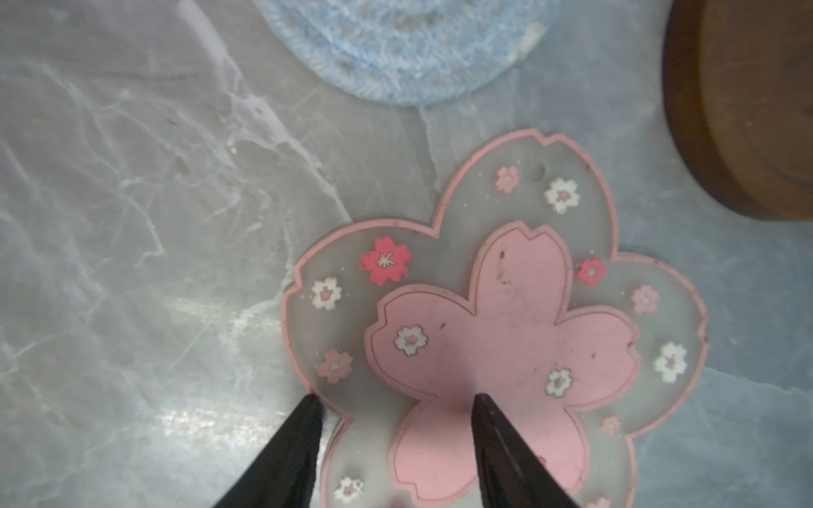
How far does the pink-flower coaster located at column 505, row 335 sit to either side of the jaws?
right: 3.8 centimetres

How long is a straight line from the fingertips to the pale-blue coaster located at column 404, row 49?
about 10.7 centimetres

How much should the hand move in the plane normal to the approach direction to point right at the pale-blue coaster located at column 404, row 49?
right: 0.1 centimetres and up: 9.9 centimetres

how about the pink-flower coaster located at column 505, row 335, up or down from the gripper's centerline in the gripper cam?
up

